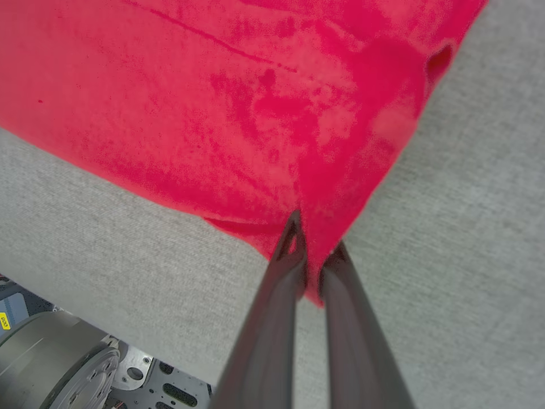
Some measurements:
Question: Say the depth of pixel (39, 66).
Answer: 11.9 centimeters

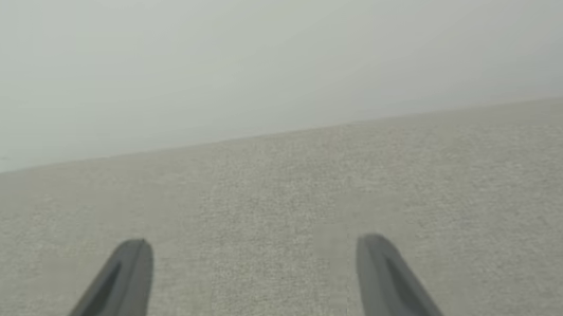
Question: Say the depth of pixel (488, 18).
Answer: 60.2 centimeters

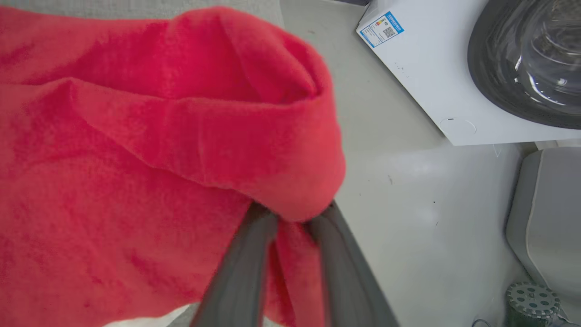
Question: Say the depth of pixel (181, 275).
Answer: 12.2 centimeters

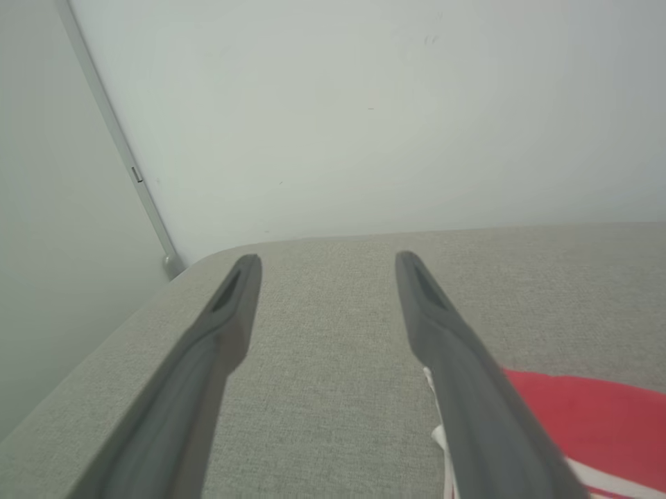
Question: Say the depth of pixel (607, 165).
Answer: 53.8 centimeters

